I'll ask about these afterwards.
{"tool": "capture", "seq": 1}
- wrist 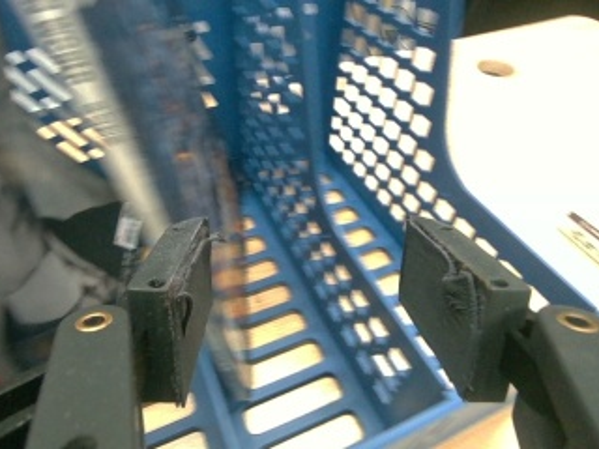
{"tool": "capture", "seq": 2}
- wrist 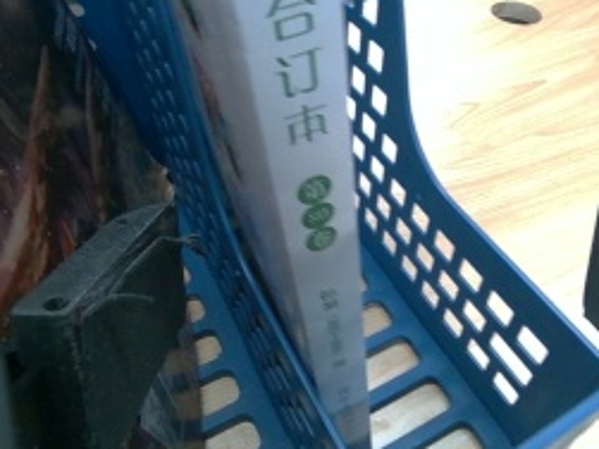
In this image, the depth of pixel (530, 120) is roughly 37.5 centimetres.
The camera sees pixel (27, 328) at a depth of 6.4 centimetres.
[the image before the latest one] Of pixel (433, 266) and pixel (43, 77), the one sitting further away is pixel (43, 77).
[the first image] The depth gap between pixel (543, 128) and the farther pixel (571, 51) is 13.1 centimetres.
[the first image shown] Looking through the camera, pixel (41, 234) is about 21.5 centimetres away.
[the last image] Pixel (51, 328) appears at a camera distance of 6.4 centimetres.
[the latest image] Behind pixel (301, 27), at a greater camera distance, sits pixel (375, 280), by 20.2 centimetres.
